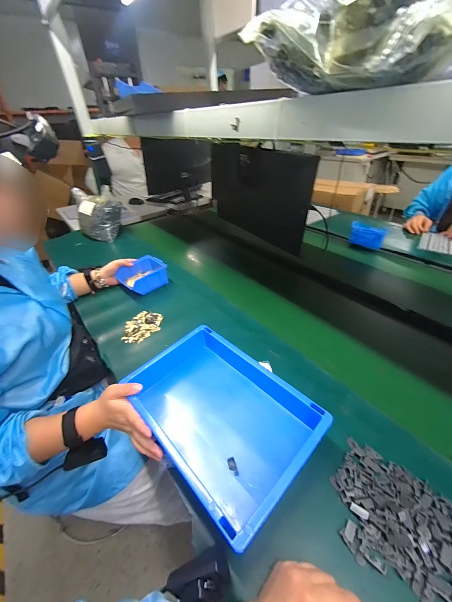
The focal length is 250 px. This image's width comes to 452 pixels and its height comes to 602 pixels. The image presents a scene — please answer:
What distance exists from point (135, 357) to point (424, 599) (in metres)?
0.563

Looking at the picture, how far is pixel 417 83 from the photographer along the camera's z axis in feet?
0.823

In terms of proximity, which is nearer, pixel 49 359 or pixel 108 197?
pixel 49 359

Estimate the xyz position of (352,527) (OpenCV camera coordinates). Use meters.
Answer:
(0.164, 0.293, 0.335)

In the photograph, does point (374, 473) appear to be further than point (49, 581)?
No

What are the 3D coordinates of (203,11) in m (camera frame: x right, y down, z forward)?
(-0.106, -1.352, 1.130)

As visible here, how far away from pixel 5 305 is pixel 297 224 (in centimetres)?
80.4

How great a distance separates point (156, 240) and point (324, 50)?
987 mm

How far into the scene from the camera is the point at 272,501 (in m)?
0.313

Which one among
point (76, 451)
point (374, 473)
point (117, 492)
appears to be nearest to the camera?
point (374, 473)

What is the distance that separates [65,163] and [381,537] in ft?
9.649

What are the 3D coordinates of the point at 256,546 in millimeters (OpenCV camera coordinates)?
(38, 319, 333)

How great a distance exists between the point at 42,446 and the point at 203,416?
29.1 cm

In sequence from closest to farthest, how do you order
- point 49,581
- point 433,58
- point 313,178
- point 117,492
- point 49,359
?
point 433,58 → point 49,359 → point 117,492 → point 313,178 → point 49,581

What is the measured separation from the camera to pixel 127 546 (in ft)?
2.910

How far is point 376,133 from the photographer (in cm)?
29.0

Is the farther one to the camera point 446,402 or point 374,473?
point 446,402

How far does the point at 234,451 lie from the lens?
1.350 feet

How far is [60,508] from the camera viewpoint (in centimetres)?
57.5

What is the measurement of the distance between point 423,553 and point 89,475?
0.632 metres

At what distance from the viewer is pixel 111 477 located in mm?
617

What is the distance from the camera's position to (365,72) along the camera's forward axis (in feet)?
0.840

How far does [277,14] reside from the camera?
0.272m
